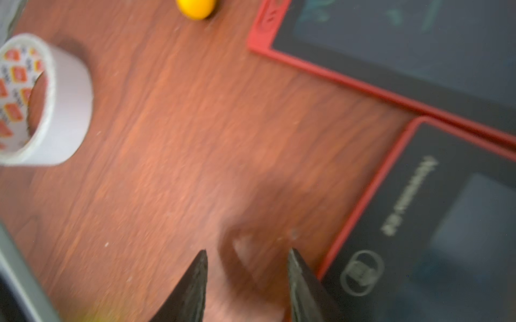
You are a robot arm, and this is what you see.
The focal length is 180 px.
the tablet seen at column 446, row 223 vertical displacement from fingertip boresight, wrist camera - up 0.029 m
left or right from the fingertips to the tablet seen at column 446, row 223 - right
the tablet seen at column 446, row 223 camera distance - 0.078 m
